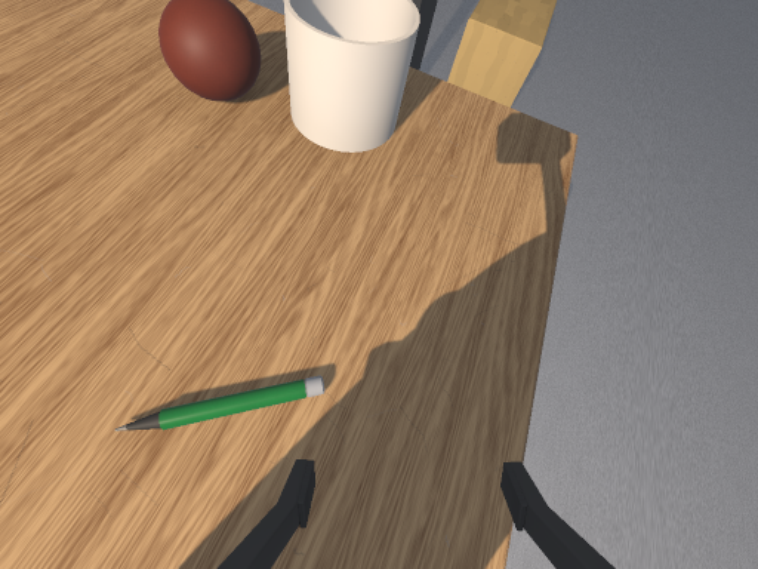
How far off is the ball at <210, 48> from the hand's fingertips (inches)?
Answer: About 10.7 in from the ball at <210, 48>.
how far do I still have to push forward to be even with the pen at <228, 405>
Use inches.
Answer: That'd be 1.5 in.
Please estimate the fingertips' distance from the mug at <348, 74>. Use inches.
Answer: About 8.8 in from the mug at <348, 74>.
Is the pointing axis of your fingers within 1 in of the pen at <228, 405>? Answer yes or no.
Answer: no
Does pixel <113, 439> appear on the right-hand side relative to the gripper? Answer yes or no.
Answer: no
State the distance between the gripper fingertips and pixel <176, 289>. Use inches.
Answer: The fingertips are 6.3 in from pixel <176, 289>.
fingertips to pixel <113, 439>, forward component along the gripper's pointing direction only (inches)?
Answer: Approximately 1.1 in.
